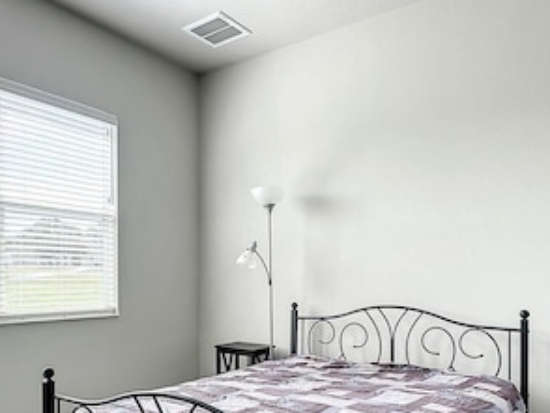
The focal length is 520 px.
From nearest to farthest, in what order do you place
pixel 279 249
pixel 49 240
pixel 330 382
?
pixel 330 382
pixel 49 240
pixel 279 249

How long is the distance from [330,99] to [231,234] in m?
1.29

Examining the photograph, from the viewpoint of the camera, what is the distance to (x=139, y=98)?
4.11 m

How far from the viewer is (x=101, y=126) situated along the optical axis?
3.77 metres

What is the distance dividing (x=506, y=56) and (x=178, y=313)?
289 cm

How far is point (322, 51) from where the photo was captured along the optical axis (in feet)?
13.4

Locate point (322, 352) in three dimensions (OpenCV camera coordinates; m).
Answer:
(0.33, 1.08, 3.80)

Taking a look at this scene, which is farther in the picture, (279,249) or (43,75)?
(279,249)

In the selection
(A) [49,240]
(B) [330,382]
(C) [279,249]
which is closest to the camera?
(B) [330,382]

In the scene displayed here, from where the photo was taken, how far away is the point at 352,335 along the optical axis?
3.69 m

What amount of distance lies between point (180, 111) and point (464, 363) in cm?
292

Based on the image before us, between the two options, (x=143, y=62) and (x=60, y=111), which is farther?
(x=143, y=62)

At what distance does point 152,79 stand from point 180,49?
1.04 feet

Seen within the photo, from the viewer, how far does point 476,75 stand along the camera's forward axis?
349 cm

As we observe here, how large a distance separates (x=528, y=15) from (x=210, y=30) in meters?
2.01

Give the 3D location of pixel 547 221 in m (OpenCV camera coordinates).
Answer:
(1.51, 0.11, 3.16)

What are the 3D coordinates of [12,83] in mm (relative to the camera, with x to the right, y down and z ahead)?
(-1621, -743, 3176)

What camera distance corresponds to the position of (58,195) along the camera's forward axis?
3.41 meters

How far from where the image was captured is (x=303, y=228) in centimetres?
399

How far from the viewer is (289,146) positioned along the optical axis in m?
4.16

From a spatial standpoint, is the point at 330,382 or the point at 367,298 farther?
the point at 367,298

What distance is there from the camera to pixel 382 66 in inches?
151

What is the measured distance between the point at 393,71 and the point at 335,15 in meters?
0.56
